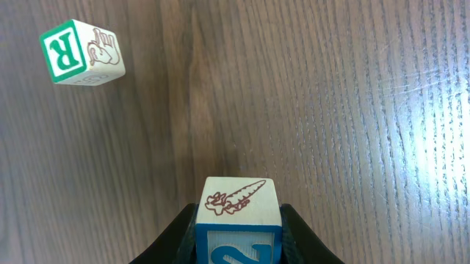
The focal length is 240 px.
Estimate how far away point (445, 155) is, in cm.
11.6
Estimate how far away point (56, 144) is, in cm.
19.1
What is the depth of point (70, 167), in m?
0.19
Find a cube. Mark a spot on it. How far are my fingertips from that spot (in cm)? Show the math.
Where the fingertips would meet: at (234, 216), depth ~ 9.5 cm
Cube: at (239, 224), depth ~ 7.7 cm
Forward = object depth - fingertip depth = 7.7 - 9.5 = -1.8 cm
Right of the fingertips ~ 0.2 cm
Down from the fingertips ~ -0.4 cm
Distance = sqrt(forward**2 + right**2 + down**2) = sqrt((-1.8)**2 + 0.2**2 + (-0.4)**2) = 1.9 cm
